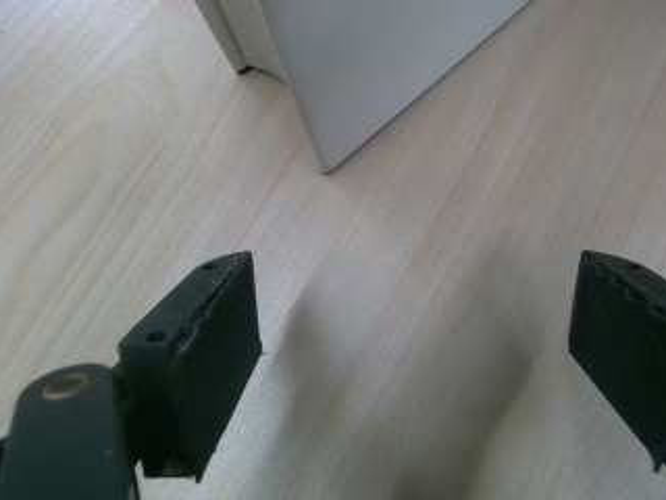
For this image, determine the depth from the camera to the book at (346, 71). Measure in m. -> 0.111
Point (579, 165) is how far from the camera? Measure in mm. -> 126
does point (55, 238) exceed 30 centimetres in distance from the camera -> no
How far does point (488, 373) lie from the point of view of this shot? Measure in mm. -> 115
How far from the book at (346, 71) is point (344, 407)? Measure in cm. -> 8.5
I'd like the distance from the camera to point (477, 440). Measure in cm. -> 11.1
